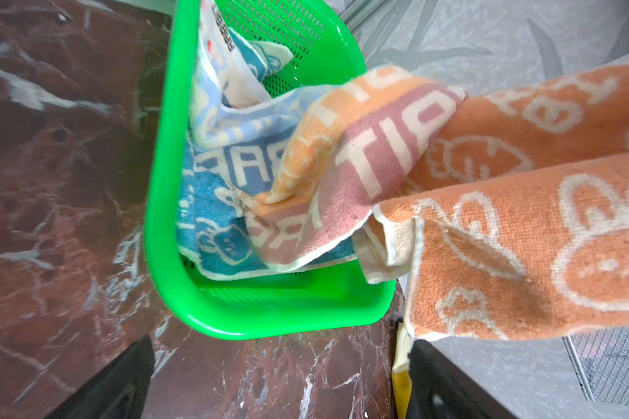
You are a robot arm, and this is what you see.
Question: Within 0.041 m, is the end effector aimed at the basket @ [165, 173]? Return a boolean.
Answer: false

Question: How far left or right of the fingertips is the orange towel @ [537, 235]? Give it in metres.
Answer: The left/right displacement of the orange towel @ [537, 235] relative to the tool tip is 0.110 m right.

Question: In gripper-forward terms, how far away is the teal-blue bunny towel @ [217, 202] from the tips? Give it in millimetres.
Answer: Measured along the approach axis, the fingertips are short of the teal-blue bunny towel @ [217, 202] by 137 mm.

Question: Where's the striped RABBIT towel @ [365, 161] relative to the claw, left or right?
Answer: Relative to my fingers, the striped RABBIT towel @ [365, 161] is on my right.

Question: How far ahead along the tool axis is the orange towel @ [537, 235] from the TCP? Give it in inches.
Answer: Along the gripper's pointing direction, the orange towel @ [537, 235] lies ahead of the fingertips by 1.3 in.

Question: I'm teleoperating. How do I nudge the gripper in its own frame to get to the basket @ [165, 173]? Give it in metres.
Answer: In the end effector's own frame, reaching the basket @ [165, 173] takes a move of 0.068 m left, 0.031 m up and 0.092 m forward.

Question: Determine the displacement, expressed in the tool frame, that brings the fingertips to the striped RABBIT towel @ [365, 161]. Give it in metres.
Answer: Measured from the fingertips in gripper coordinates, the striped RABBIT towel @ [365, 161] lies 0.056 m right, 0.035 m up and 0.101 m forward.

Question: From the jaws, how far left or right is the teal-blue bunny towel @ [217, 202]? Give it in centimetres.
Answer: Measured left/right from the fingertips, the teal-blue bunny towel @ [217, 202] sits 4.9 cm left.

